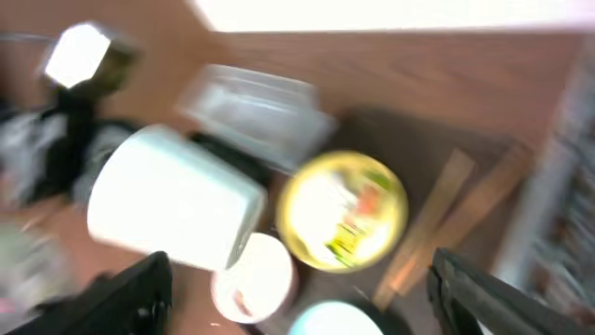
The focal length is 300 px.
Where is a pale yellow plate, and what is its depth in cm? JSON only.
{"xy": [336, 161], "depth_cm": 49.3}
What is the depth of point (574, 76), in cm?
40.7
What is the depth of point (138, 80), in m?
0.918
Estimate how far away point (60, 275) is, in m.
0.696
